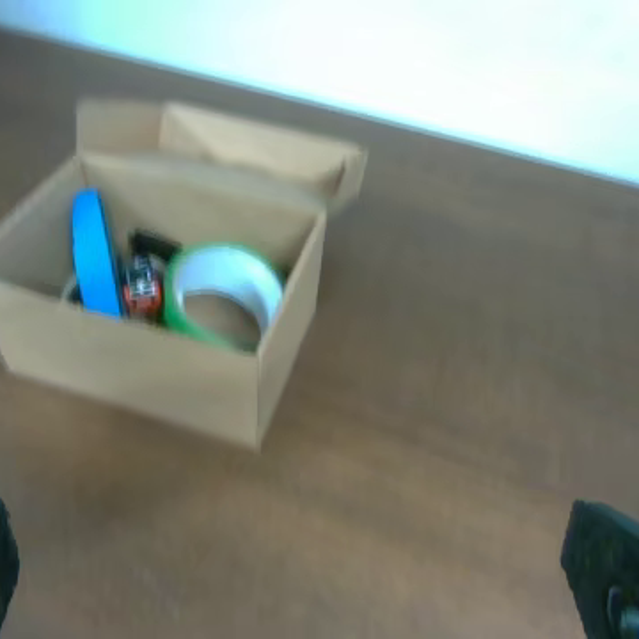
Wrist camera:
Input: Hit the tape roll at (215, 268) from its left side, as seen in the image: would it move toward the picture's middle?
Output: Yes.
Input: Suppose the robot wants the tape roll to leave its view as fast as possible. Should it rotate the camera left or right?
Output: Right.
